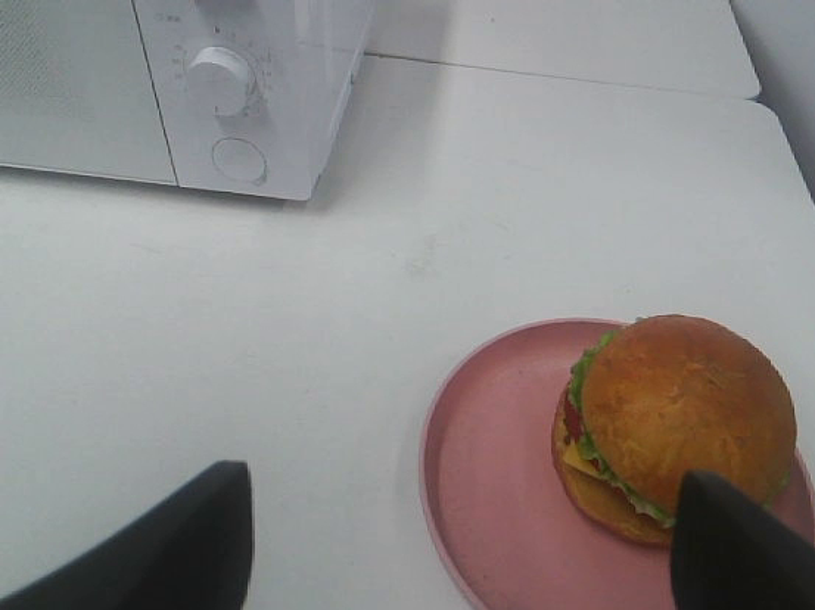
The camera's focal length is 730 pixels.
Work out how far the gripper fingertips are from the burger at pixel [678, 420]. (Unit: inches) 8.6
